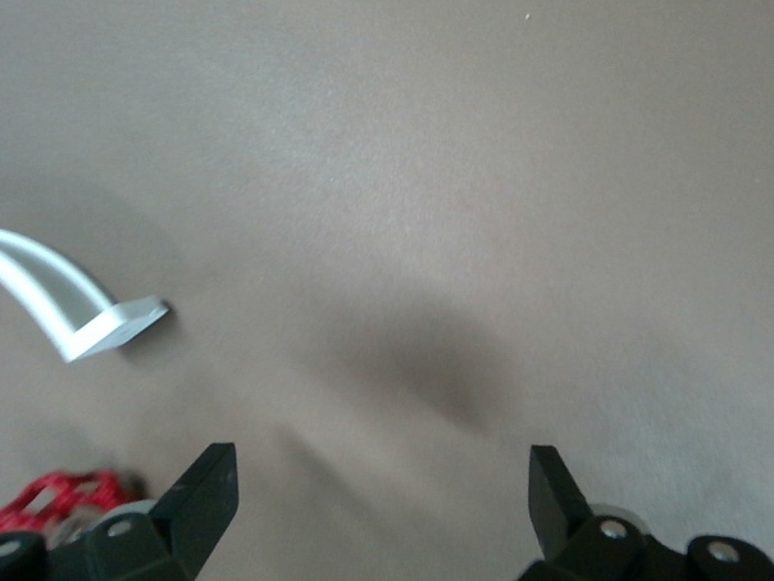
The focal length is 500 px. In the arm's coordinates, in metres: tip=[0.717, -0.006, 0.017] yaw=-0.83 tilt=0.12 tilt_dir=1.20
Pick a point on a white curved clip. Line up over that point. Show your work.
White curved clip: pixel (72, 309)
Spot straight below the gripper: (388, 454)
Gap right in the image ≈ -0.107 m
Gap up in the image ≈ 0.055 m
Image right, in the arm's axes = (cos(yaw), sin(yaw)) = (cos(-0.83), sin(-0.83)) = (0.675, -0.738)
Image up, in the arm's axes = (-sin(yaw), cos(yaw)) = (0.738, 0.675)
Move = gap right × image right + gap up × image up = -0.107 × (0.675, -0.738) + 0.055 × (0.738, 0.675) = (-0.032, 0.116) m
New position = tip + move = (0.717, -0.006) + (-0.032, 0.116) = (0.685, 0.110) m
Distance to move = √((-0.032)² + 0.116²) = 0.120 m
Lined up before the move (within 0.02 m)? 0.120 ≥ 0.02, so no
